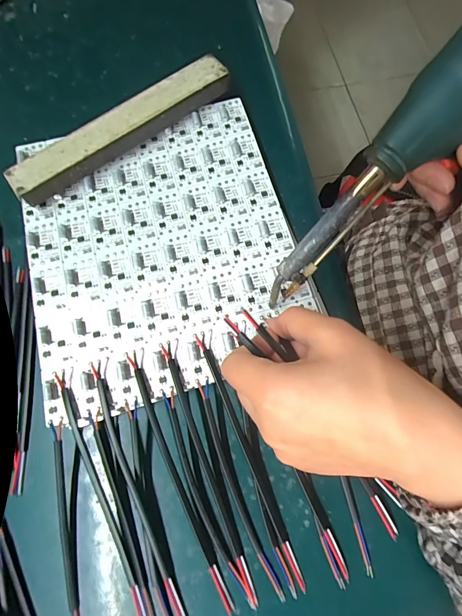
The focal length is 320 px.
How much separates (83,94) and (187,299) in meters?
0.249

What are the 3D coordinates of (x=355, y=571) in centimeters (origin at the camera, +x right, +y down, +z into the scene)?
(8.0, 16.9, 20.7)

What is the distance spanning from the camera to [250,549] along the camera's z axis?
211 millimetres

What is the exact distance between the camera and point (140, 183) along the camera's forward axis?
274 mm

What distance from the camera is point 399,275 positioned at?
0.278 m

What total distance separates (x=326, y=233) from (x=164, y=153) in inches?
6.64

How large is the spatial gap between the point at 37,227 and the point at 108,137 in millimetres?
93

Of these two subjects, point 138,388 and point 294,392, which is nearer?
point 294,392

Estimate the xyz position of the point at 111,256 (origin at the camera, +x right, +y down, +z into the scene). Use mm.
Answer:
(-95, -41, 255)

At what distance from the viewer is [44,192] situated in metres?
0.253

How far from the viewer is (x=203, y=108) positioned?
292 mm

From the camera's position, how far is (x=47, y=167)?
24.9cm

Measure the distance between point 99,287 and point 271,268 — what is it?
0.437 feet

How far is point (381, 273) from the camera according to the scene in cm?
28.3

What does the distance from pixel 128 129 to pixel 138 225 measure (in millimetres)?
78

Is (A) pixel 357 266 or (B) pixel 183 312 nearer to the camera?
(B) pixel 183 312

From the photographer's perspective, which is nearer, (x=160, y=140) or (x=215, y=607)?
(x=215, y=607)

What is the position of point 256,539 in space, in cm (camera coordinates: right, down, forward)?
(1.7, 15.3, 21.3)

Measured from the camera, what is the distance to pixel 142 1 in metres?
0.413

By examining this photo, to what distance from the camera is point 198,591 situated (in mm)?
206

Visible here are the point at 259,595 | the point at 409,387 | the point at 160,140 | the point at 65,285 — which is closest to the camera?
the point at 409,387

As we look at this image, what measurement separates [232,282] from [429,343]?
0.533ft

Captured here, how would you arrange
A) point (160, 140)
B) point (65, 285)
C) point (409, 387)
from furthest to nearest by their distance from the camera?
point (160, 140), point (65, 285), point (409, 387)
